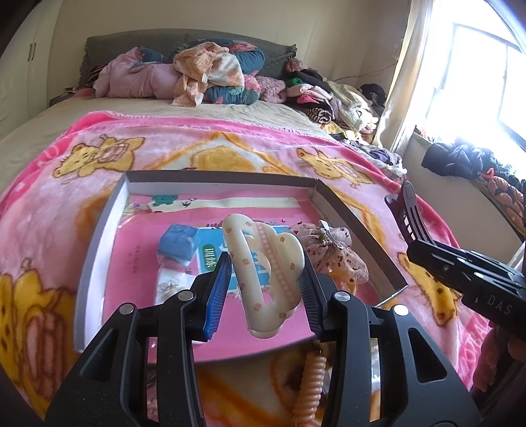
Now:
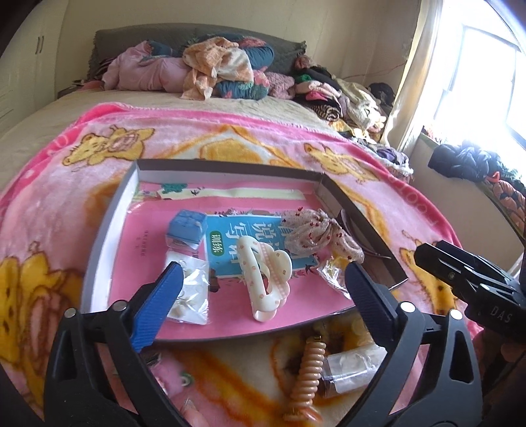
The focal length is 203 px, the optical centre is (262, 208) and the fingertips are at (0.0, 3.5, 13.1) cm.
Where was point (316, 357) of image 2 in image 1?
[317, 371]
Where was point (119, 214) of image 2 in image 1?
[110, 229]
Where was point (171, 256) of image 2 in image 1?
[163, 274]
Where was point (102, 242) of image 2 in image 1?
[93, 258]
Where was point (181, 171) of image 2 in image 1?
[172, 183]
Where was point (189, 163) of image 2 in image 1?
[179, 173]
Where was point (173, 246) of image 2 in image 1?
[164, 263]
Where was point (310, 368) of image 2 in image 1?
[311, 383]
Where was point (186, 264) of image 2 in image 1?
[179, 281]
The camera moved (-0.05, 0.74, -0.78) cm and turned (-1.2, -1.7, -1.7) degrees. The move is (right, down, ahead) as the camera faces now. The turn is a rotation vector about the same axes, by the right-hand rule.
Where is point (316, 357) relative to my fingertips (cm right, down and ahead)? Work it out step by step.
Same point in image 1: (317, 371)
Lens distortion: too large to triangulate
Depth ≈ 12.0 cm
Right of the camera ≈ 4.1 cm
Down from the camera ≈ 11.3 cm
Offset = (right, down, depth) - fingertips = (4.1, 11.3, 12.0) - (0.0, 3.5, 13.1) = (4.1, 7.8, -1.1) cm
Between the fingers? no
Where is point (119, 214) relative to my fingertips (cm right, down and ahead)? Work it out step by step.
Same point in image 1: (110, 229)
Lens distortion: too large to triangulate
Depth ≈ 17.8 cm
Right of the camera ≈ -15.3 cm
Down from the camera ≈ 0.6 cm
Offset = (right, down, depth) - fingertips = (-15.3, 0.6, 17.8) - (0.0, 3.5, 13.1) = (-15.3, -2.9, 4.7) cm
Between the fingers? no
